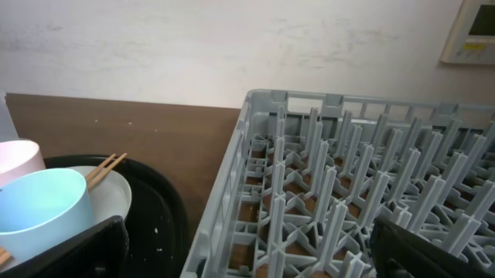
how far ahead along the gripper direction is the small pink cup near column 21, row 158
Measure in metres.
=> Roughly 0.173 m.
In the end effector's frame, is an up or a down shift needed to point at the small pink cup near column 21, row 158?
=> Down.
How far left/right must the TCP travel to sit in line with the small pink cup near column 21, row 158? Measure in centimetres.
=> 25.5 cm left.
